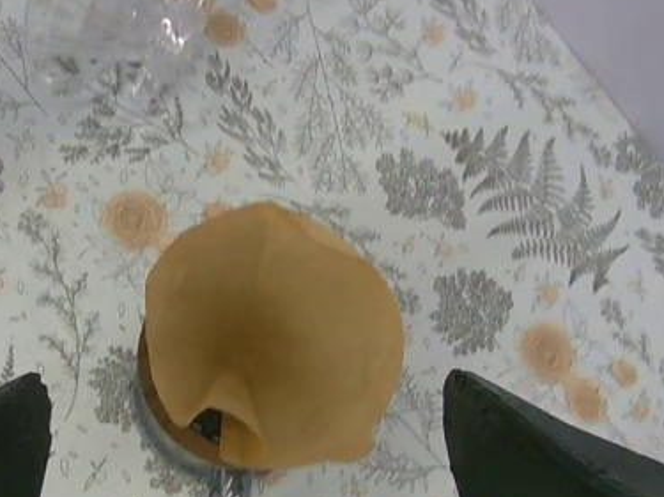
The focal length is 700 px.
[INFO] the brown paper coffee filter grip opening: 98 millimetres
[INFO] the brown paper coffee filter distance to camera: 304 millimetres
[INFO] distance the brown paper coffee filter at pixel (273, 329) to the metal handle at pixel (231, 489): 83 millimetres
